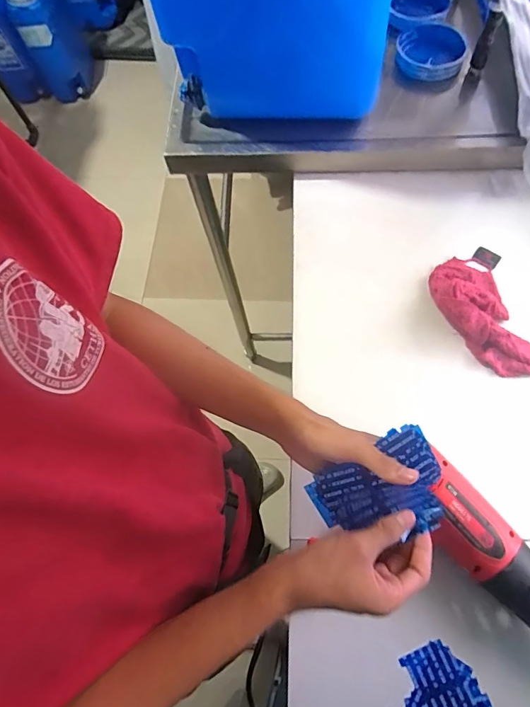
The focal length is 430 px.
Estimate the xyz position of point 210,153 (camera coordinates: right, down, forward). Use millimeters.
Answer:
(-87, -332, 739)

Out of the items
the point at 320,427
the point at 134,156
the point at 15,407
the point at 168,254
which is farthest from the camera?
the point at 168,254

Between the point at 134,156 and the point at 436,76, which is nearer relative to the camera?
the point at 436,76

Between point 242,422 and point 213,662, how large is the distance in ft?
0.666

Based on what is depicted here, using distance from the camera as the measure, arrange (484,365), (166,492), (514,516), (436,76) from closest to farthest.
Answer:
(166,492) < (514,516) < (484,365) < (436,76)

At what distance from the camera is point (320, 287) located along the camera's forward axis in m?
0.662

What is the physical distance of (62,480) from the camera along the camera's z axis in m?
0.246

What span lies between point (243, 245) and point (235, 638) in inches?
63.94

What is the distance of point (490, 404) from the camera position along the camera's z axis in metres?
0.543

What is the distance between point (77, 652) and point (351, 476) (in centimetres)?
24.2

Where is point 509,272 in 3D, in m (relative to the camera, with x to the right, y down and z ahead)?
(0.377, -0.124, 0.631)

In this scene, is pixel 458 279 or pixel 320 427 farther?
pixel 458 279

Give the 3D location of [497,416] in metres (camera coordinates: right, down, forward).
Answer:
(0.309, 0.084, 0.536)

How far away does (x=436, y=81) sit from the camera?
0.778 meters

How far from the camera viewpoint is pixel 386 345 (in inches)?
23.90

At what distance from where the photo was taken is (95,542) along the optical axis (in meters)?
0.268

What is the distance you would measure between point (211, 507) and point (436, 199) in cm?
62.5

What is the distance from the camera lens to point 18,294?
241mm

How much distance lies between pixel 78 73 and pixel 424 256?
215.3 centimetres

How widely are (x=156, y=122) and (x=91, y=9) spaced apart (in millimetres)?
694

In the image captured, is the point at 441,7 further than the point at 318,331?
Yes

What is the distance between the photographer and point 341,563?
1.054 ft

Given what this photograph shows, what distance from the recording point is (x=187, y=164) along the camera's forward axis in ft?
2.487
